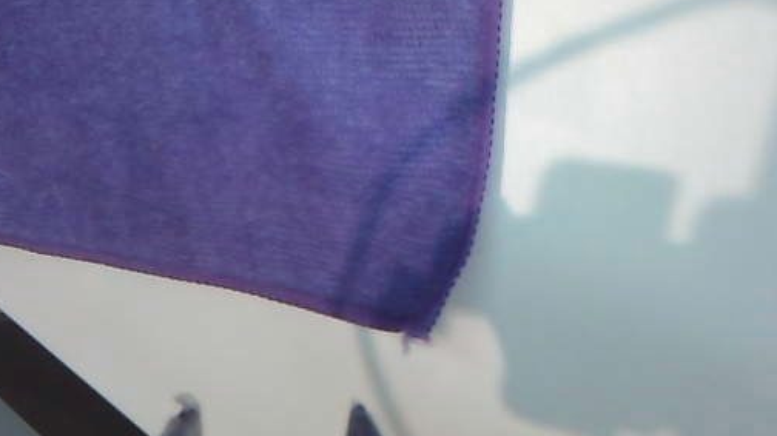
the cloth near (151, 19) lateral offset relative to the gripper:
0.048 meters to the left
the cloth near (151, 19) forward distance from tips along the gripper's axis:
0.123 meters
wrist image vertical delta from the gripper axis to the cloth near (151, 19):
0.007 meters up
